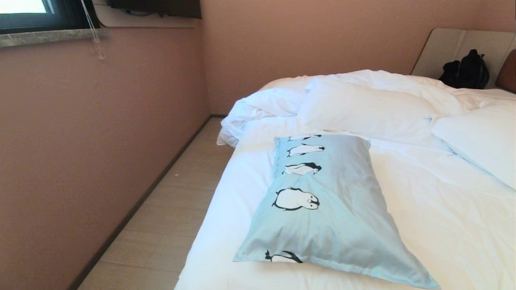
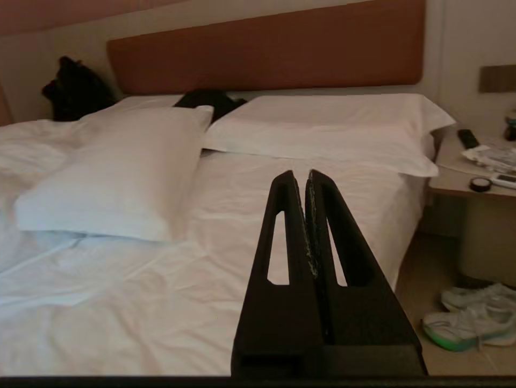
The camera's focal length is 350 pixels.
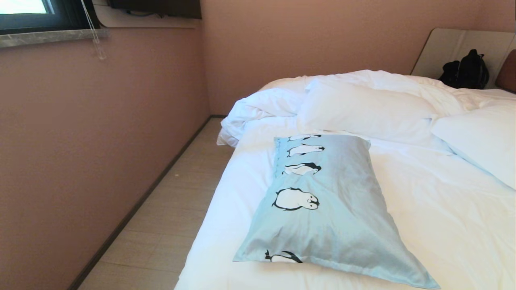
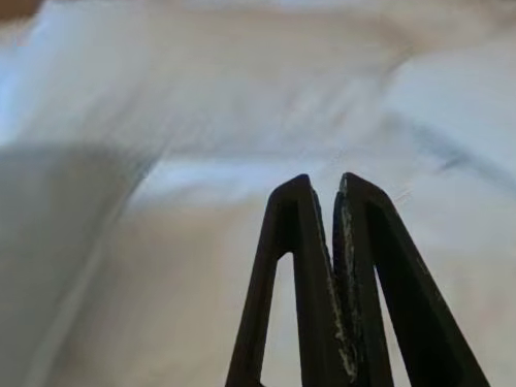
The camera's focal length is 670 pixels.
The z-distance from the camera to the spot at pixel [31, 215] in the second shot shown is 88.2 cm.
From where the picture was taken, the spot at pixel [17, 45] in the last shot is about 123.5 cm away.
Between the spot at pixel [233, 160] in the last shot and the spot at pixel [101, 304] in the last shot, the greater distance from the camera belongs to the spot at pixel [233, 160] in the last shot.
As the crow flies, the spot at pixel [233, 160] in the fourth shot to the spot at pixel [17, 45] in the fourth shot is 49.9 cm.
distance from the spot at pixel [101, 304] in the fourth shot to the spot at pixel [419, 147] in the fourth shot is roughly 53.6 cm
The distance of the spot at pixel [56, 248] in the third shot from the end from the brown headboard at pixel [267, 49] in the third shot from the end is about 114.2 cm.
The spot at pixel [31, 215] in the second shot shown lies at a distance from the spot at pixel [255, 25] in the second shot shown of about 114.4 cm.
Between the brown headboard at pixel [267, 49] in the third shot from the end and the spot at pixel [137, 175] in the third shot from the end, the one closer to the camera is the spot at pixel [137, 175] in the third shot from the end.
